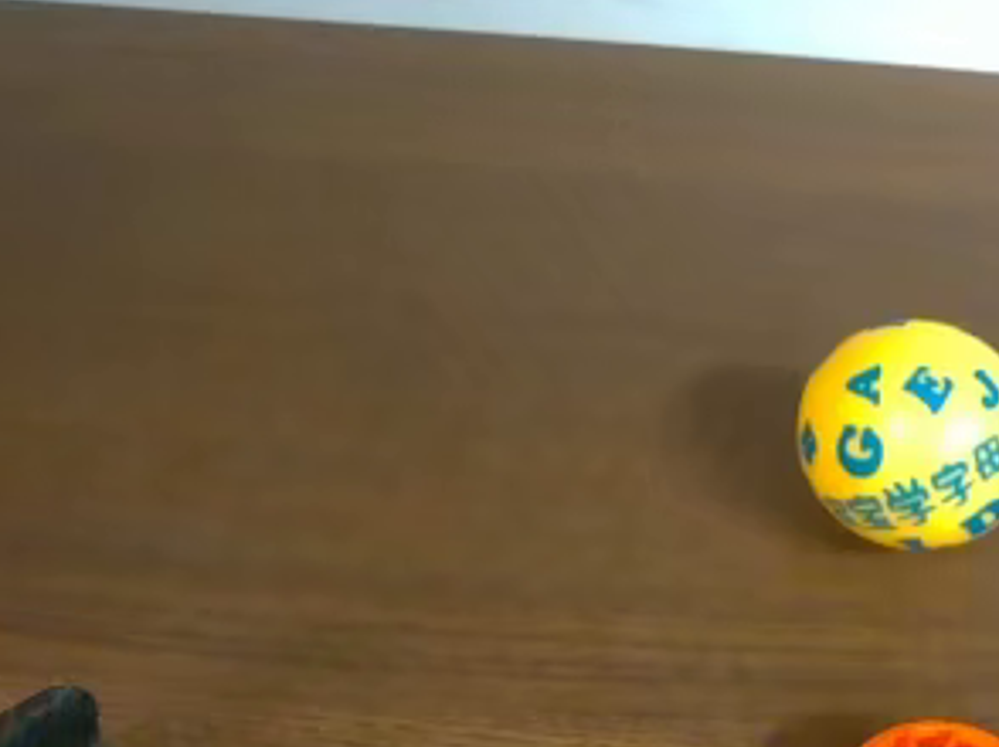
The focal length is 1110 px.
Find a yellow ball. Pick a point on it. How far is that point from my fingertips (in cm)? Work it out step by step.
Where the fingertips would meet: pixel (639, 743), depth ~ 9.5 cm
Yellow ball: pixel (912, 415), depth ~ 28.5 cm
Forward = object depth - fingertip depth = 28.5 - 9.5 = 19.0 cm
Right of the fingertips ~ 6.8 cm
Down from the fingertips ~ -1.8 cm
Distance = sqrt(forward**2 + right**2 + down**2) = sqrt(19.0**2 + 6.8**2 + (-1.8)**2) = 20.3 cm
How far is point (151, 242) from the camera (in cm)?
43.3
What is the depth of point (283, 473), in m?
0.337
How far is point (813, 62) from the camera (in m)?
0.601
